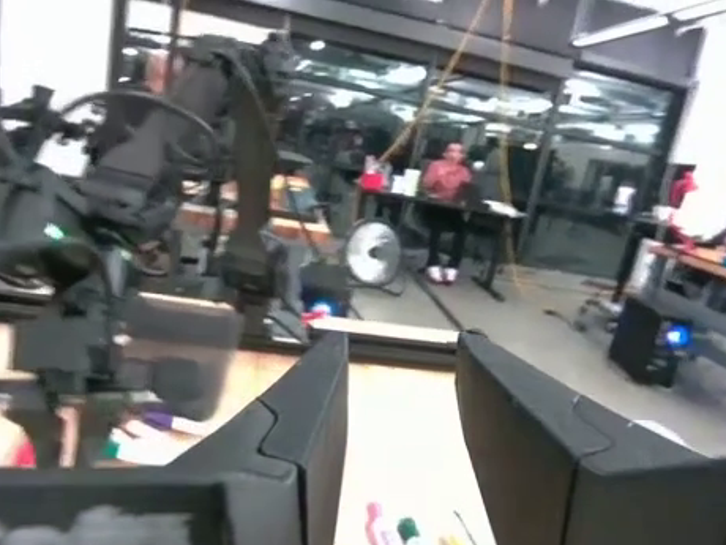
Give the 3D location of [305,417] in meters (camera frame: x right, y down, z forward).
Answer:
(-0.008, 0.019, 0.069)

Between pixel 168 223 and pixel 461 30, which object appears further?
pixel 461 30

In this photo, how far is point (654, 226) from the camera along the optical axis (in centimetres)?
392.0

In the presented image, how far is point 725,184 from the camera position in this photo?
12.996ft

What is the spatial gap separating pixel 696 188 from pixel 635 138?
58.93 inches

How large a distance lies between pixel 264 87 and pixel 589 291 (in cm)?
522.7

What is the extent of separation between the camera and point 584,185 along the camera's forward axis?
16.193ft

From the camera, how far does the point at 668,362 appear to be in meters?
3.218

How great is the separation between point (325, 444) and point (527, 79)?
509.5 cm

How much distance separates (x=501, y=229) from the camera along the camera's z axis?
4.802 meters

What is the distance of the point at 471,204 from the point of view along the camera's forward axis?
14.441ft

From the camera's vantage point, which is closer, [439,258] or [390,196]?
[390,196]

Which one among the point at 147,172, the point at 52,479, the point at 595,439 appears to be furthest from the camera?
the point at 147,172

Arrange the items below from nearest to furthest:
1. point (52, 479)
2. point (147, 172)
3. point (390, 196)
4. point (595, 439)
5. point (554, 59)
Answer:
point (52, 479) < point (595, 439) < point (147, 172) < point (390, 196) < point (554, 59)

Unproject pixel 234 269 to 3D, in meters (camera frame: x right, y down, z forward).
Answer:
(-0.171, -0.004, 0.683)

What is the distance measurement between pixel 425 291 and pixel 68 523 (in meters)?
4.467

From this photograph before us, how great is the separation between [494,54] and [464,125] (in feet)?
2.143

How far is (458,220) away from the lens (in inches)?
181.23

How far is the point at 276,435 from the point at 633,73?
5.653 m

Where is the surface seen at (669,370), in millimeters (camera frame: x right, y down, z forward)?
(1939, 618, 3230)

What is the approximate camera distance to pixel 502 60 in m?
4.524

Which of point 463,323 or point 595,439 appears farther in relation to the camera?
point 463,323

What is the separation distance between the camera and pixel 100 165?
1.441 feet
